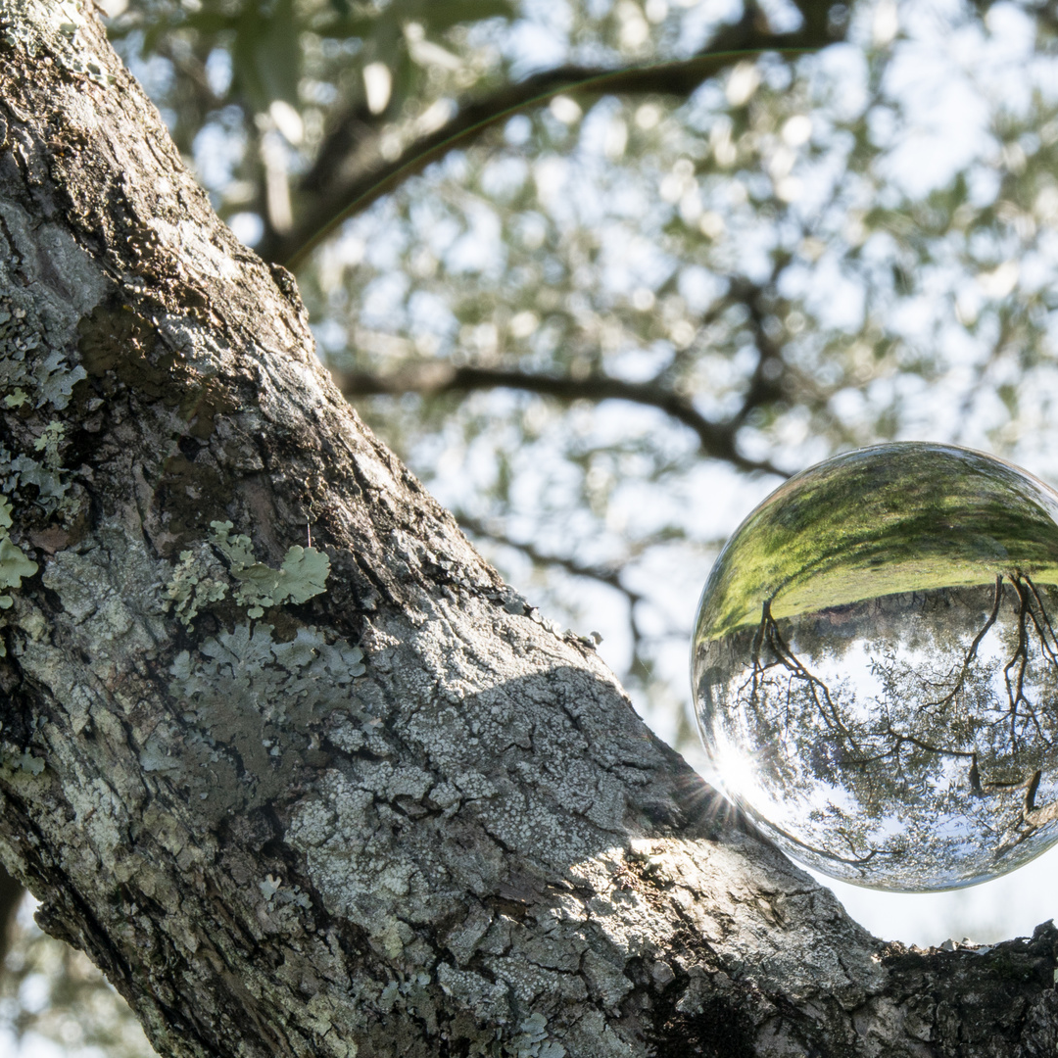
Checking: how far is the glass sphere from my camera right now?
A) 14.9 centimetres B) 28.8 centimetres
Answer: B) 28.8 centimetres
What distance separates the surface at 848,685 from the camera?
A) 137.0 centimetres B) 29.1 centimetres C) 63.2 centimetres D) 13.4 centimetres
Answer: B) 29.1 centimetres
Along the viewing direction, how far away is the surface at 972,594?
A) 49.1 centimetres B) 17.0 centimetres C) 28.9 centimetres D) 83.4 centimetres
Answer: C) 28.9 centimetres
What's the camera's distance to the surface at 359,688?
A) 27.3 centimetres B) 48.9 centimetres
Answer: A) 27.3 centimetres
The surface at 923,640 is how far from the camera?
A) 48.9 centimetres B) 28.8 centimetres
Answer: B) 28.8 centimetres
